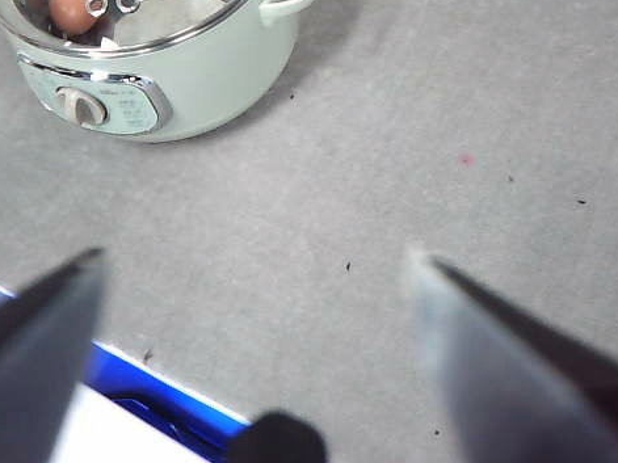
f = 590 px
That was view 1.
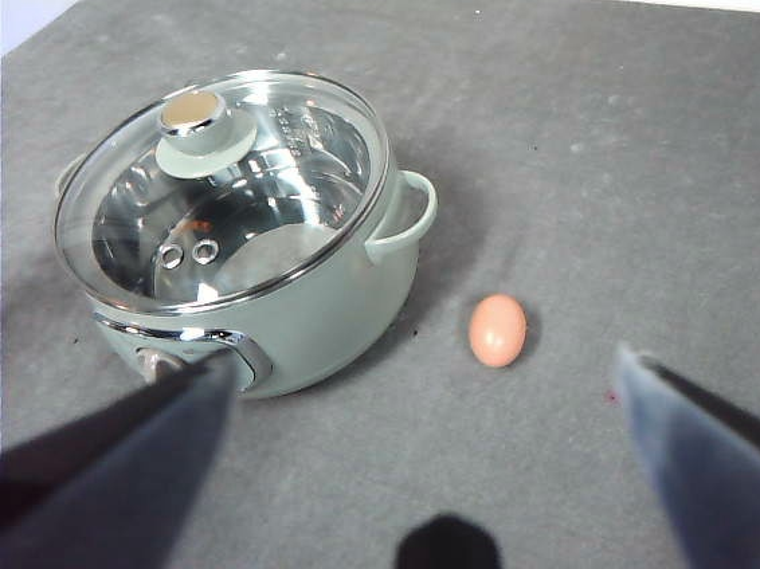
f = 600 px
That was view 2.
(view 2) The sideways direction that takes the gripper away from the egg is left.
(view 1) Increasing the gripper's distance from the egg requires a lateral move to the right.
